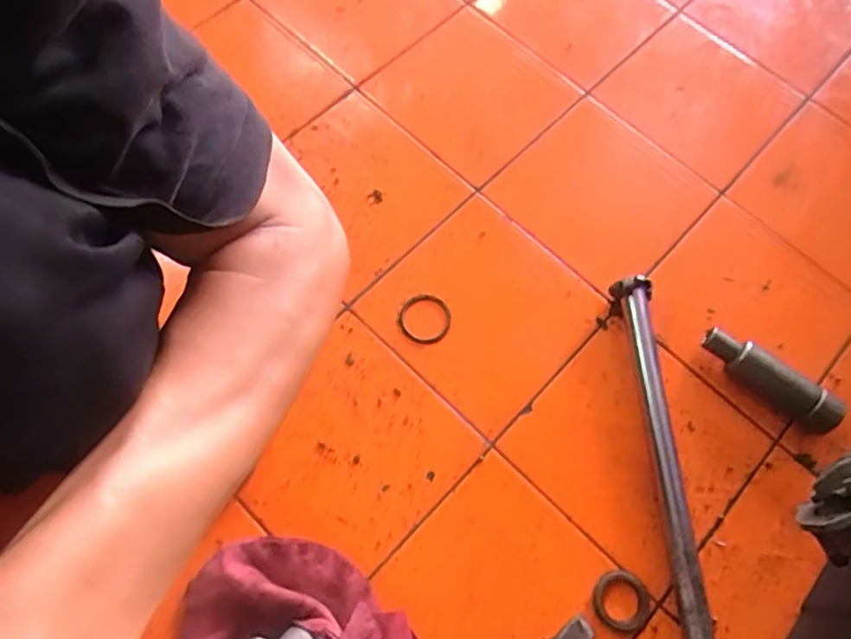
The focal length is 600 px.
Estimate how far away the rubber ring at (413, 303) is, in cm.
62.3
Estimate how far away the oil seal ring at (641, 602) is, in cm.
53.5
